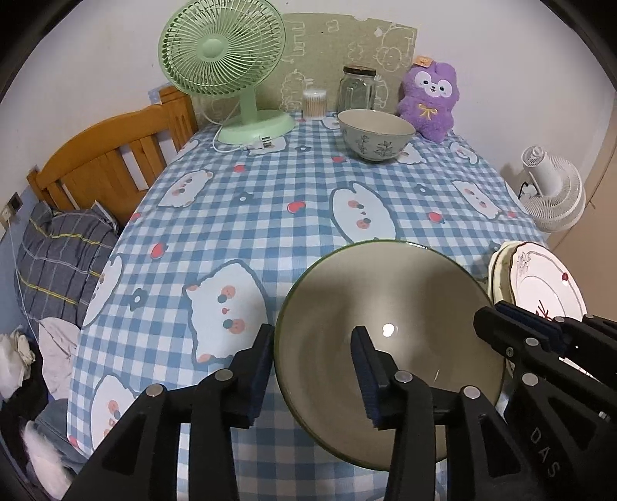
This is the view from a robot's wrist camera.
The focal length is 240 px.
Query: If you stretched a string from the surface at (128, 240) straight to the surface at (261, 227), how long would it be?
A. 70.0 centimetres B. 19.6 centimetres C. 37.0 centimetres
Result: B
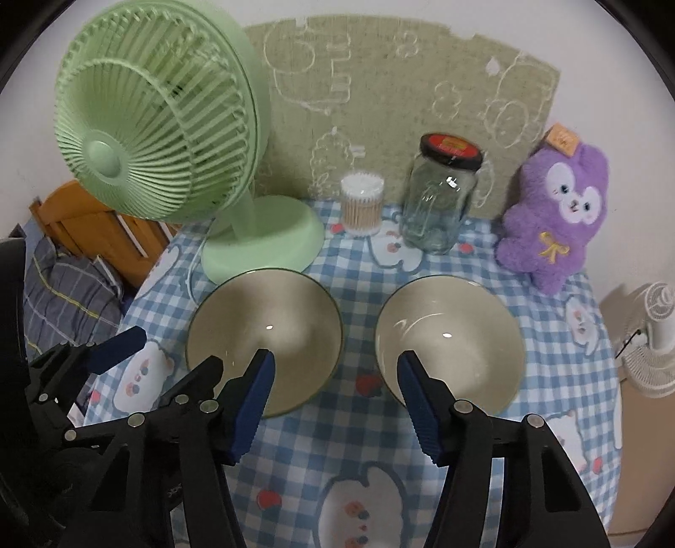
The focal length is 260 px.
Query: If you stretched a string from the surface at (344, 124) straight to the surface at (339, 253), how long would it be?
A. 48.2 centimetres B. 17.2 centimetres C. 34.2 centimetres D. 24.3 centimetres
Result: B
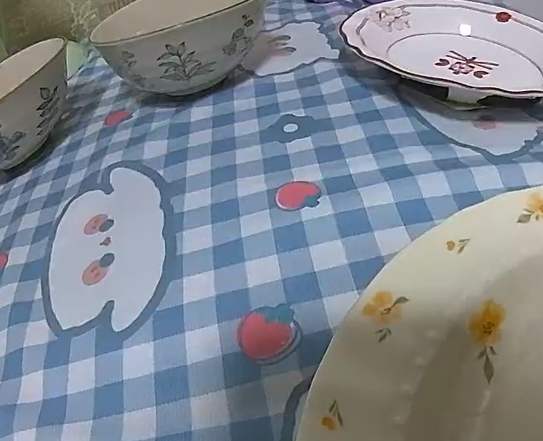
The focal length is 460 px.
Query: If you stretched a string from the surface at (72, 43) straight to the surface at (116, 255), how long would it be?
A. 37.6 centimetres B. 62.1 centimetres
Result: A
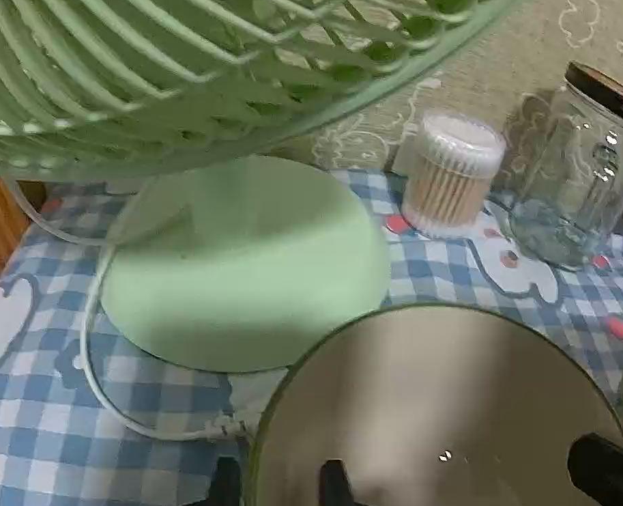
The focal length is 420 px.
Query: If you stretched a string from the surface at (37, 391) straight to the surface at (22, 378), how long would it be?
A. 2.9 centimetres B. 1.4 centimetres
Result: B
